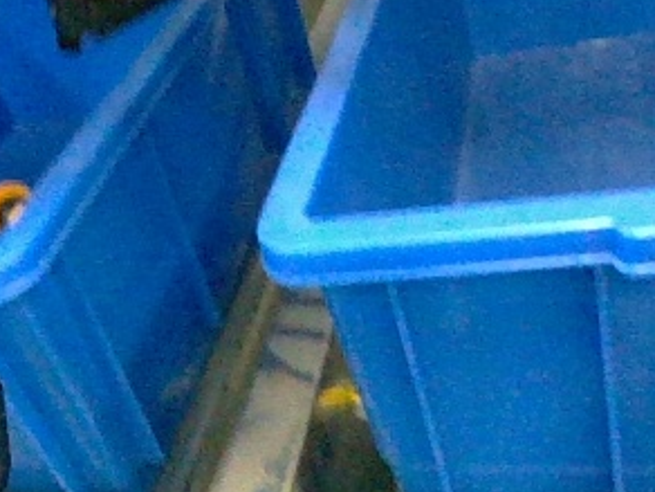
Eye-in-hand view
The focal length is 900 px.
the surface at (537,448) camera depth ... 35.0 cm
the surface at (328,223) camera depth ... 30.2 cm
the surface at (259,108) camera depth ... 59.7 cm
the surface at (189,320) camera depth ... 48.6 cm
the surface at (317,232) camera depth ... 30.0 cm
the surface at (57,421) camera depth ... 39.7 cm
